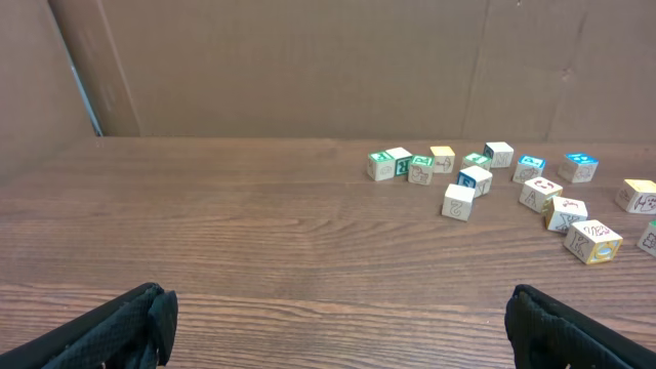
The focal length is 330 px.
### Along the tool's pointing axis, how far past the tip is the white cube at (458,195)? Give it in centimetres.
roughly 27.1 cm

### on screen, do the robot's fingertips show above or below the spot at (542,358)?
above

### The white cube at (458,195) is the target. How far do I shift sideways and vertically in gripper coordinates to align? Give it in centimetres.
15.1 cm right, then 10.8 cm down

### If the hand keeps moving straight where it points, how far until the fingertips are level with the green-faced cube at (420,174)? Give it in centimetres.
roughly 35.1 cm

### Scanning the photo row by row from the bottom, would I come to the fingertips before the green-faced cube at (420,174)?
yes

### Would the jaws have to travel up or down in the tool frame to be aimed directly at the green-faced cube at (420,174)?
down

